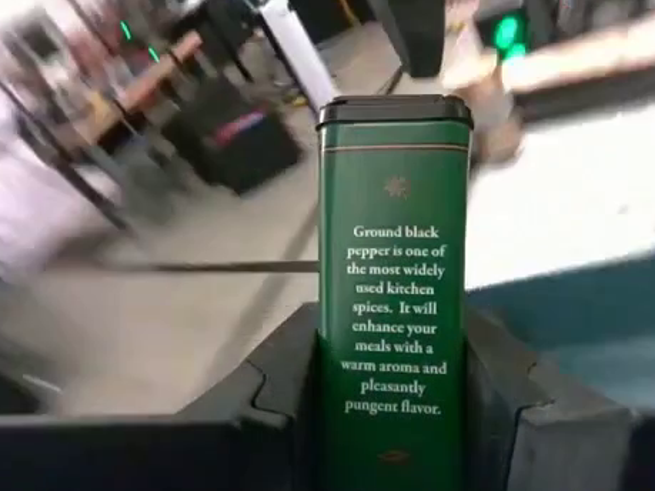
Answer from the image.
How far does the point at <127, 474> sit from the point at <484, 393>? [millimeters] 51 millimetres
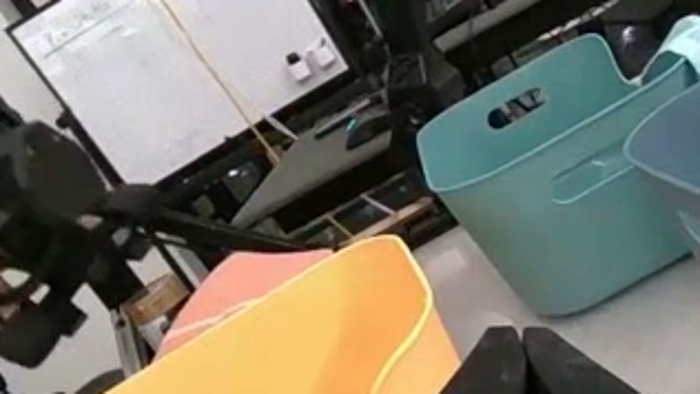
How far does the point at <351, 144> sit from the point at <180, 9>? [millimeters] 2258 millimetres
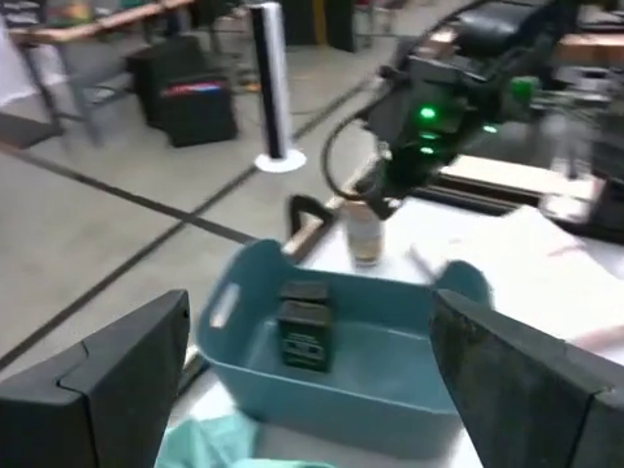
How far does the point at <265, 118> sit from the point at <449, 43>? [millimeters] 2190 millimetres
